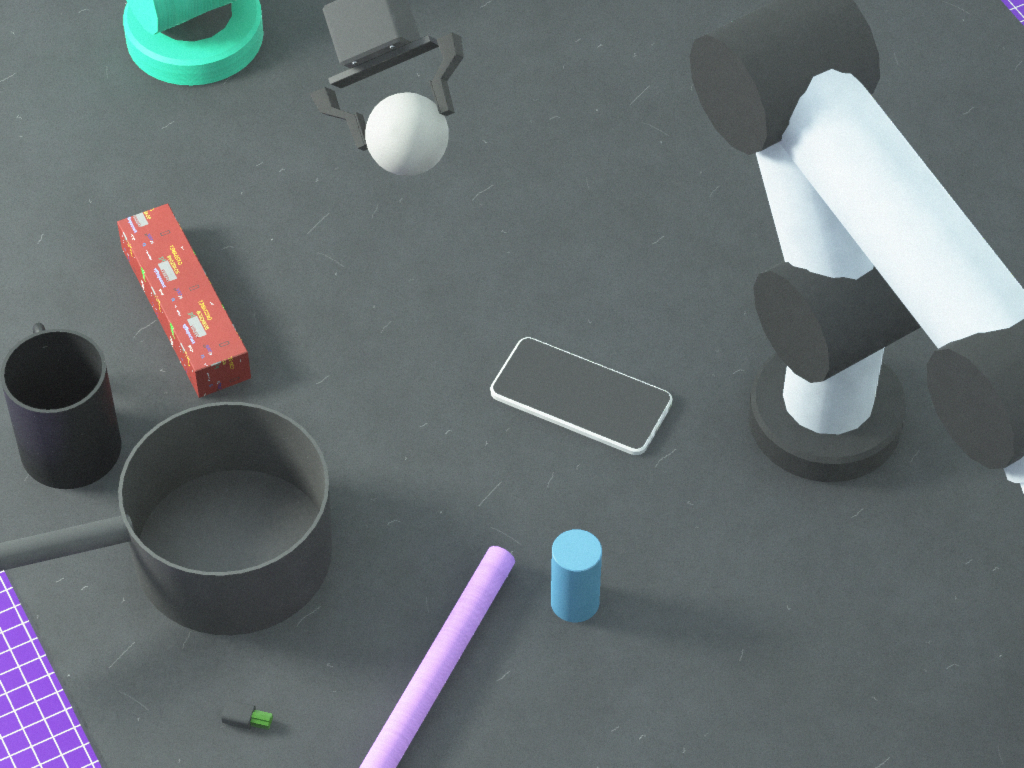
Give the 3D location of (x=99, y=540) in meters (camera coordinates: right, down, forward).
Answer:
(-0.329, 0.125, 2.143)

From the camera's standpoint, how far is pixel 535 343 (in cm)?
236.8

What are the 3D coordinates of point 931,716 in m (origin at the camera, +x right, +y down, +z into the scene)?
(0.336, 0.266, 2.155)

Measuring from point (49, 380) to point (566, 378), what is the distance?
0.445 meters

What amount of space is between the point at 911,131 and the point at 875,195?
51.7 cm

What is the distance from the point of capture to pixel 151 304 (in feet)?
7.874

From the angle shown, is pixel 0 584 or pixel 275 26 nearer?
pixel 275 26

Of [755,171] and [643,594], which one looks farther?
[755,171]

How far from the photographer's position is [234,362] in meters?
2.326

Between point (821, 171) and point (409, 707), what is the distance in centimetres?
53.1

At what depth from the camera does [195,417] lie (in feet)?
7.301

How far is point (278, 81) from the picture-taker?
2566 millimetres

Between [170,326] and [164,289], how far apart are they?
0.126 ft

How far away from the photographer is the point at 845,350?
2.145m

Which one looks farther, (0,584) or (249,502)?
(0,584)

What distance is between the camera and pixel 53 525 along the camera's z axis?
89.10 inches

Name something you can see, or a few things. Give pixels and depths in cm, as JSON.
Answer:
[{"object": "mug", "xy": [59, 382], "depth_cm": 230.2}, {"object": "box", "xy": [184, 300], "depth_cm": 235.7}]

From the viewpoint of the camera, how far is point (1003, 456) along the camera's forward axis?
1.993m
